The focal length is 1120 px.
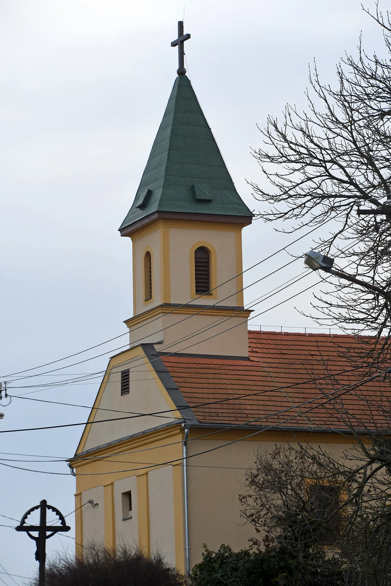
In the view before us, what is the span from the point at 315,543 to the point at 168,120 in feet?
57.6

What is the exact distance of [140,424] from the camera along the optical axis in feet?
104

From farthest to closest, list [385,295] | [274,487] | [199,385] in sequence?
[199,385]
[274,487]
[385,295]

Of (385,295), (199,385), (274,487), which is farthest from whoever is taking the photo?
(199,385)

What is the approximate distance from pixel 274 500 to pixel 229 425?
2.34 m

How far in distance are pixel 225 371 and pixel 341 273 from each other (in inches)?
623

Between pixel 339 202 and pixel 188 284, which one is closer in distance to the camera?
pixel 339 202

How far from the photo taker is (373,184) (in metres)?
18.3

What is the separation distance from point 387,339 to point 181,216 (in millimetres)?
17598

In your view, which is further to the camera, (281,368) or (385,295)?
(281,368)

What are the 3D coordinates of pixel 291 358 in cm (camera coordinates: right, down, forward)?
(295, 201, 3447)

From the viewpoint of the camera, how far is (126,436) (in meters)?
32.3

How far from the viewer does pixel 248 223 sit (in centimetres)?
3484

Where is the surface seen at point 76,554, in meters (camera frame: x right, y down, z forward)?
(-3.06, 6.74, 28.95)

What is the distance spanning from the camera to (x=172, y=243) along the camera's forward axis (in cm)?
3400

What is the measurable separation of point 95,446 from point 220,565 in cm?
816

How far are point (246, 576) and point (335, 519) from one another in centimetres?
321

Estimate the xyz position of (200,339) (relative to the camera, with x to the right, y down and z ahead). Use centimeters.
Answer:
(15, 137, 3338)

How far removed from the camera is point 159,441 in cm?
3073

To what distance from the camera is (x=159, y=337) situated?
33.2 m

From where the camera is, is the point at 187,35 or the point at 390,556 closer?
the point at 390,556

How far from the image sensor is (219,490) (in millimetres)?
29766

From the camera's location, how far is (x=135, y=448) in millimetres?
32000
